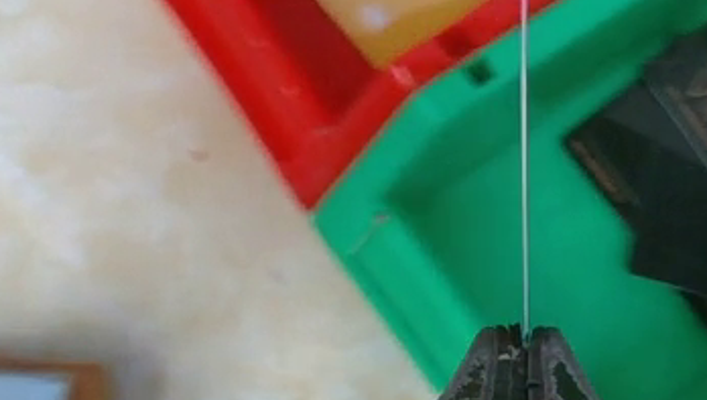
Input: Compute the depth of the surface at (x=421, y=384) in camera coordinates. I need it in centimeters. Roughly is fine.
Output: Approximately 28cm
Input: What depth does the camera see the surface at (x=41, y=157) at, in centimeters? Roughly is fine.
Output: Approximately 31cm
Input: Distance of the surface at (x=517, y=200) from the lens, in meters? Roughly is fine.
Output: Approximately 0.29m
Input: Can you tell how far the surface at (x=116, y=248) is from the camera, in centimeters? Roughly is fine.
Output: Approximately 30cm
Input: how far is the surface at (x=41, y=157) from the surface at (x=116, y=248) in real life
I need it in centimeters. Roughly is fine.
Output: Approximately 4cm
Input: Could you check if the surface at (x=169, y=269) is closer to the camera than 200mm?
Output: No
